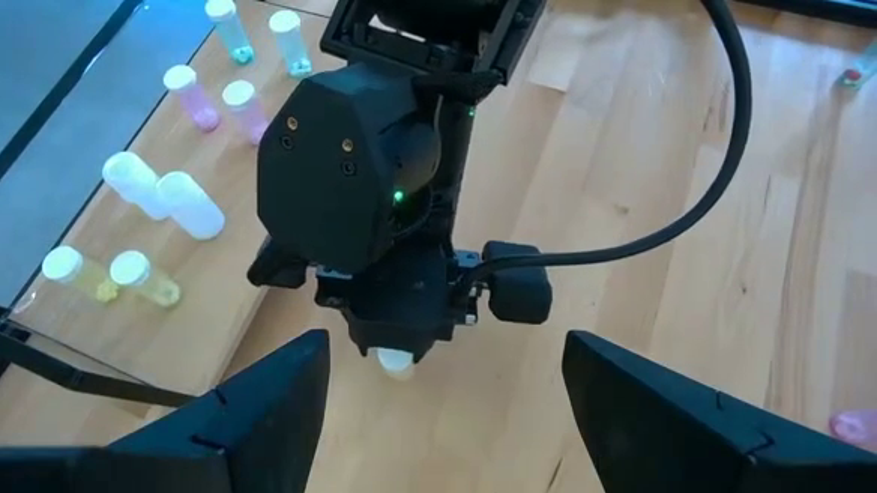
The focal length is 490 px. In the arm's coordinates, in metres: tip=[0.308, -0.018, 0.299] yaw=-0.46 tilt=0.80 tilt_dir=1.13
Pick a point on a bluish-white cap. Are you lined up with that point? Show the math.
Bluish-white cap: at (63, 260)
Spot straight below the gripper: (424, 466)
Offset right in the image ≈ -0.270 m
Offset up in the image ≈ 0.137 m
Image right, in the arm's axes = (cos(yaw), sin(yaw)) = (cos(-0.46), sin(-0.46)) = (0.896, -0.444)
Image up, in the arm's axes = (-sin(yaw), cos(yaw)) = (0.444, 0.896)
Move = offset right × image right + offset up × image up = -0.270 × (0.896, -0.444) + 0.137 × (0.444, 0.896) = (-0.181, 0.243) m
Target = tip + move = (0.308, -0.018) + (-0.181, 0.243) = (0.127, 0.225) m
Length of the move = √((-0.181)² + 0.243²) = 0.303 m
Lined up (within 0.02 m)? 0.303 ≥ 0.02, so no
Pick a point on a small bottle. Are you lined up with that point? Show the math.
Small bottle: at (134, 275)
Spot straight below the gripper: (424, 466)
Offset right in the image ≈ -0.211 m
Offset up in the image ≈ 0.123 m
Image right, in the arm's axes = (cos(yaw), sin(yaw)) = (cos(-0.46), sin(-0.46)) = (0.896, -0.444)
Image up, in the arm's axes = (-sin(yaw), cos(yaw)) = (0.444, 0.896)
Move = offset right × image right + offset up × image up = -0.211 × (0.896, -0.444) + 0.123 × (0.444, 0.896) = (-0.134, 0.204) m
Target = tip + move = (0.308, -0.018) + (-0.134, 0.204) = (0.174, 0.186) m
Length of the move = √((-0.134)² + 0.204²) = 0.244 m
Lined up (within 0.02 m)? 0.244 ≥ 0.02, so no
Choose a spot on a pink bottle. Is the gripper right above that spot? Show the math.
Pink bottle: at (180, 83)
Spot straight below the gripper: (424, 466)
Offset right in the image ≈ -0.206 m
Offset up in the image ≈ 0.302 m
Image right, in the arm's axes = (cos(yaw), sin(yaw)) = (cos(-0.46), sin(-0.46)) = (0.896, -0.444)
Image up, in the arm's axes = (-sin(yaw), cos(yaw)) = (0.444, 0.896)
Move = offset right × image right + offset up × image up = -0.206 × (0.896, -0.444) + 0.302 × (0.444, 0.896) = (-0.050, 0.362) m
Target = tip + move = (0.308, -0.018) + (-0.050, 0.362) = (0.258, 0.344) m
Length of the move = √((-0.050)² + 0.362²) = 0.365 m
Lined up (within 0.02 m)? 0.365 ≥ 0.02, so no
